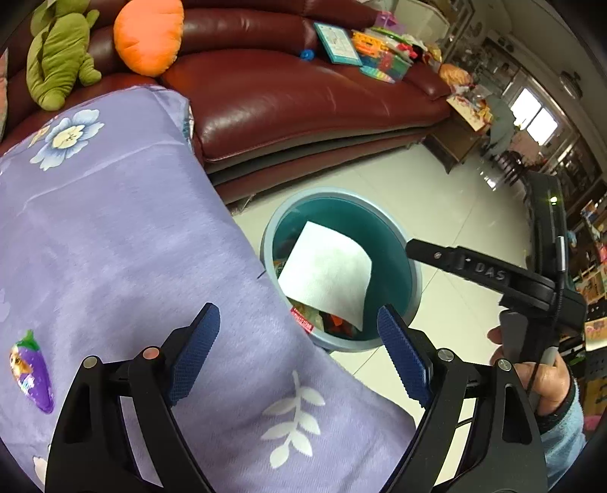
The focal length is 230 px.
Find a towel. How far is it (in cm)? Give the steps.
Location: (326, 273)
Endpoints: (289, 254), (367, 288)
Apparent span = sqrt((367 - 289)^2 + (288 - 254)^2) = 85 px
True span: about 12.3 cm
Depth = focal length * true span / apparent span = 230 * 12.3 / 85 = 33.3 cm
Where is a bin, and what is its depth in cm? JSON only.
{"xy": [415, 273], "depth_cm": 30.9}
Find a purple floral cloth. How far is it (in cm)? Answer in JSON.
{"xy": [125, 243], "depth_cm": 15.5}
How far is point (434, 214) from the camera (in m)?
1.13
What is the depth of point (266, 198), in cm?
84.6
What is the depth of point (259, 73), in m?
0.53
